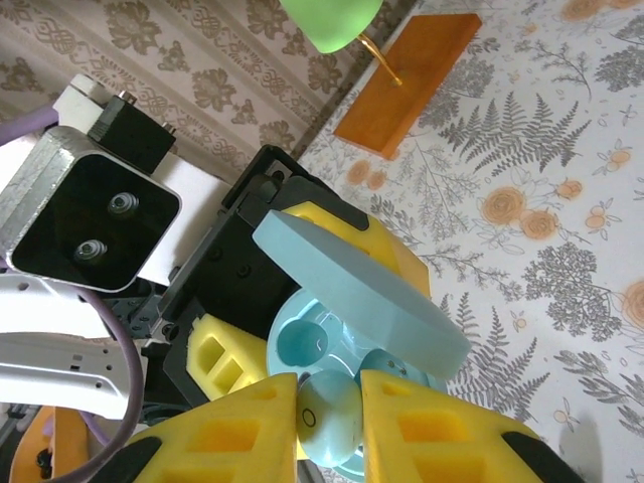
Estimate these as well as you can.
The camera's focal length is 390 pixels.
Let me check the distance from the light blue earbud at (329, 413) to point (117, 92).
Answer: roughly 62.4 centimetres
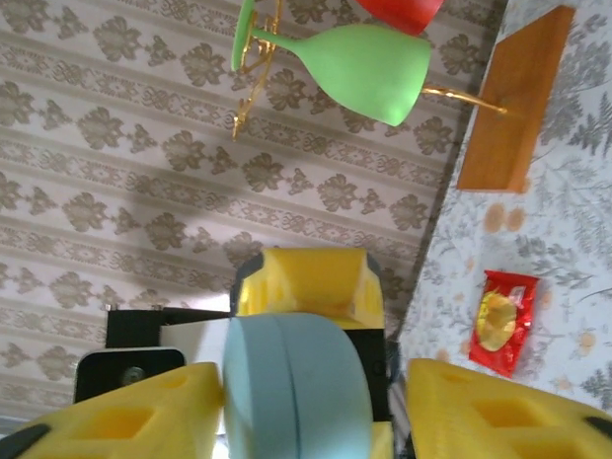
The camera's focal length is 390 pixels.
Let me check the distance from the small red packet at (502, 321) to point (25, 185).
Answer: roughly 72.7 centimetres
